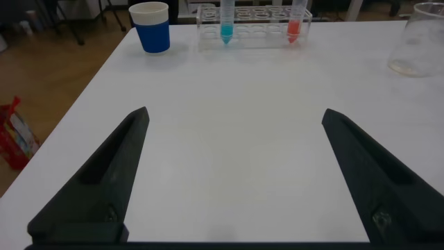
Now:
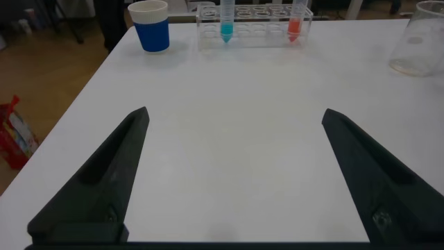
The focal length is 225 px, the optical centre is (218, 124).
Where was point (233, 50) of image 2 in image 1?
[233, 51]
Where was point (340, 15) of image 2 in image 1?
[339, 17]
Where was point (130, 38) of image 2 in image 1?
[131, 39]
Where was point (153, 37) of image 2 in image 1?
[154, 39]
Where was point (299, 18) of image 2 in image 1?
[298, 19]
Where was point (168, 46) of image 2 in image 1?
[168, 47]
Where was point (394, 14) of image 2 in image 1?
[393, 15]
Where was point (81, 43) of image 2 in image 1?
[82, 44]
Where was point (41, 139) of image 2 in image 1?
[42, 141]
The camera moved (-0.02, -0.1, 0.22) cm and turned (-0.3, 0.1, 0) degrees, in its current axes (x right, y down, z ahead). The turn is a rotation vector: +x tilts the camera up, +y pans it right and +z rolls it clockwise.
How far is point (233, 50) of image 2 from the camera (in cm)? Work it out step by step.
Match in image 1: (233, 51)
Lens distortion: small
Without the rotation = (233, 51) rotated by (0.3, -0.1, 0) degrees = (233, 50)
Shift in x = 233 - 233 = 0 px, too small to triangulate
Depth ≈ 49.3 cm
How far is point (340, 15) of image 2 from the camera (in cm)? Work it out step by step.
Match in image 1: (339, 17)
Lens distortion: small
Without the rotation = (339, 17) rotated by (0.3, -0.1, 0) degrees = (339, 16)
Shift in x = 339 - 340 = -1 px, too small to triangulate
Depth ≈ 273.0 cm
